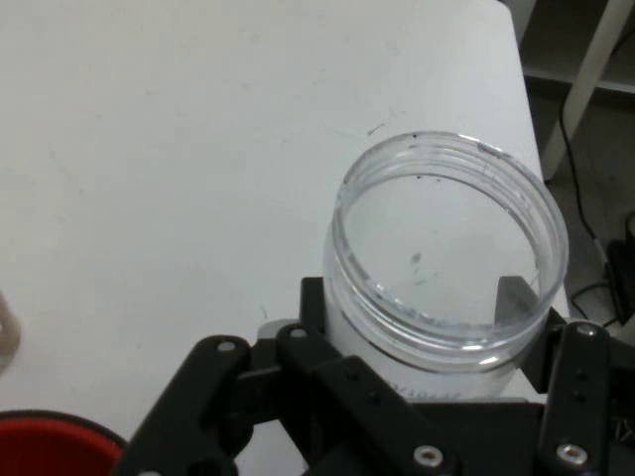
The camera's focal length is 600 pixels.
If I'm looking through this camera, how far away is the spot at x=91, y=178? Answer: roughly 46.3 centimeters
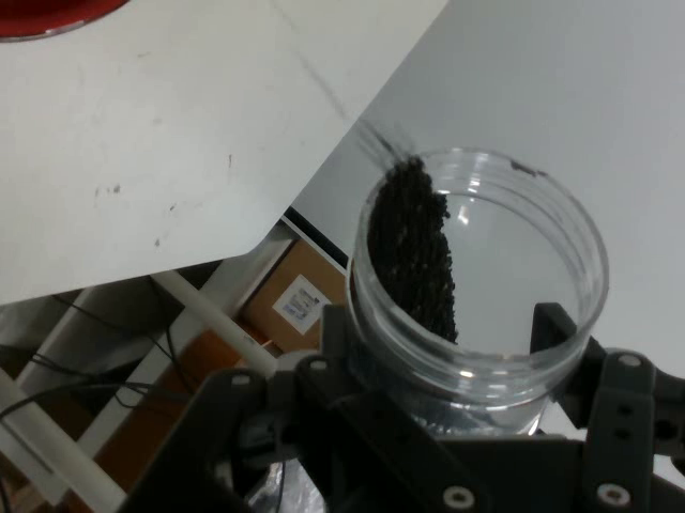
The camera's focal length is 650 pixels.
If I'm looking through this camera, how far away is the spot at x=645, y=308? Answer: roughly 109.8 centimeters
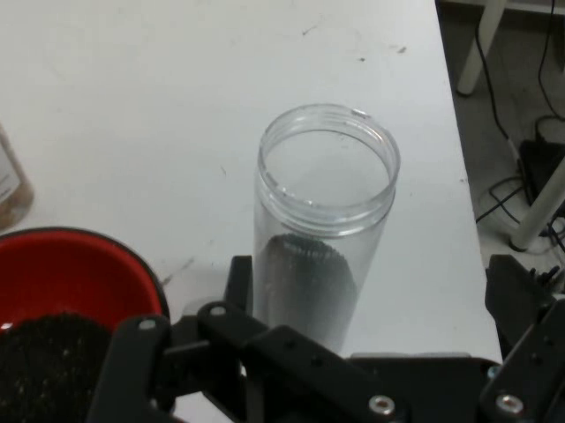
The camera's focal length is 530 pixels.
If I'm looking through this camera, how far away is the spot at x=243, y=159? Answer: roughly 45.8 centimeters
